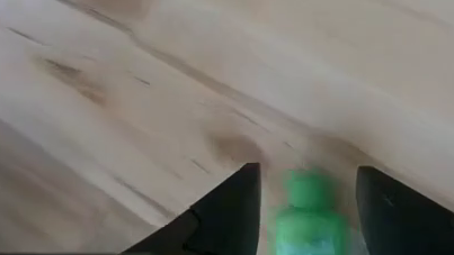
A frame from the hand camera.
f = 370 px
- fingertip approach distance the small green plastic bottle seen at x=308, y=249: 5 cm
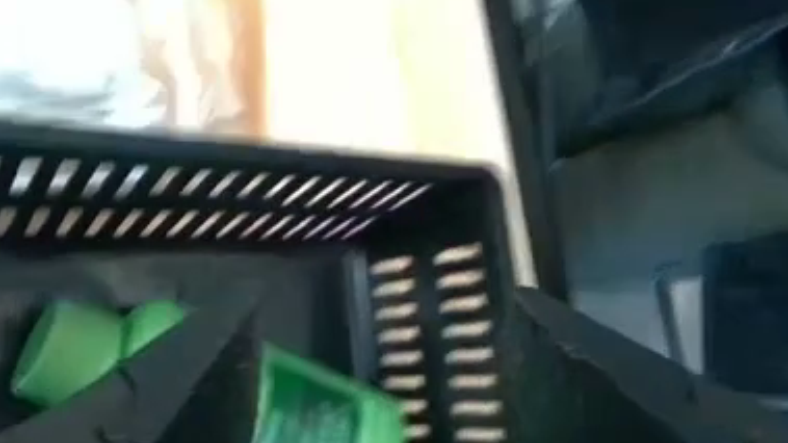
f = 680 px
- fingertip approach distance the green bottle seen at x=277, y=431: 4 cm
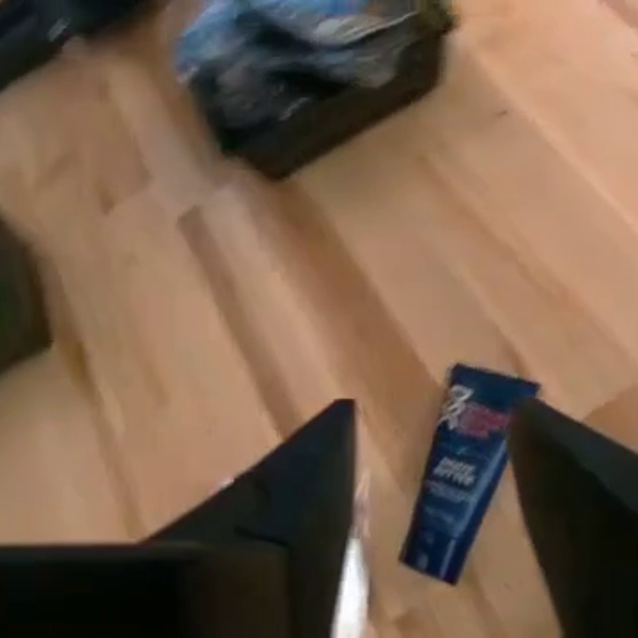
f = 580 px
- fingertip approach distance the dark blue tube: 13 cm
